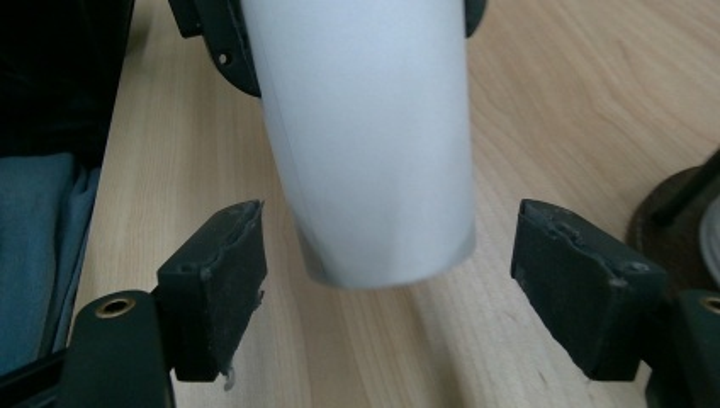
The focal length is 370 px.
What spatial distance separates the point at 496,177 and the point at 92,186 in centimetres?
25.9

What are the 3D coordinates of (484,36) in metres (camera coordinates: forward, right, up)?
(0.261, 0.089, 0.119)

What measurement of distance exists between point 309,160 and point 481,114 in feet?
0.526

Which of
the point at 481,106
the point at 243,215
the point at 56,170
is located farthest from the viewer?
the point at 56,170

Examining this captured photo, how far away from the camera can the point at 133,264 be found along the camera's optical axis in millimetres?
199

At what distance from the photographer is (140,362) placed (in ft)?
0.169

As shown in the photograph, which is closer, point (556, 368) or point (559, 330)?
point (559, 330)

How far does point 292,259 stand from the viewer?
187 mm

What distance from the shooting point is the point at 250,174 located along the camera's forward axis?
222mm

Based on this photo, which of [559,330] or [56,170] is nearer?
[559,330]

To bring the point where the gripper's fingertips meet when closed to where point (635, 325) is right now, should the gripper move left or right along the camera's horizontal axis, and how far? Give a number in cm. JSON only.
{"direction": "right", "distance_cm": 4.1}

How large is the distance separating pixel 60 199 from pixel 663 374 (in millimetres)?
283

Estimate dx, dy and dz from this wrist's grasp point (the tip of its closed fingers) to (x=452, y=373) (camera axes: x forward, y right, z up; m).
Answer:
(0.038, 0.029, -0.063)

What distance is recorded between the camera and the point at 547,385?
143 mm

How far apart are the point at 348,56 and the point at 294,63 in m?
0.014

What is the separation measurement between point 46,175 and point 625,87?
0.364 meters

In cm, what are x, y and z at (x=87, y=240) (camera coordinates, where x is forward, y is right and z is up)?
(21.7, -16.1, -2.2)

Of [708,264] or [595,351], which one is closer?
[595,351]

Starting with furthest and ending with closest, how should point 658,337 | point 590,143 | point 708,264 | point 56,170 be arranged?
point 56,170, point 590,143, point 708,264, point 658,337

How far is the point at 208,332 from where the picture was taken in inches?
2.64

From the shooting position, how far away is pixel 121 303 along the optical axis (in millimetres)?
65

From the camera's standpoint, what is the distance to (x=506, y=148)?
20.6cm

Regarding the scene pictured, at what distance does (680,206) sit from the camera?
0.484 ft

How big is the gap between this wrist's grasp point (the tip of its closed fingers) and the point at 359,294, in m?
0.071

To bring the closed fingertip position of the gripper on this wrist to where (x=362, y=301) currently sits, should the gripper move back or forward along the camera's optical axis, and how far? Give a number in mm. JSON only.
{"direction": "forward", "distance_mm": 59}

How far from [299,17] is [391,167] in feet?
0.133

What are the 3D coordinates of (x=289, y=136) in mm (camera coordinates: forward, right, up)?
(96, -18, 17)
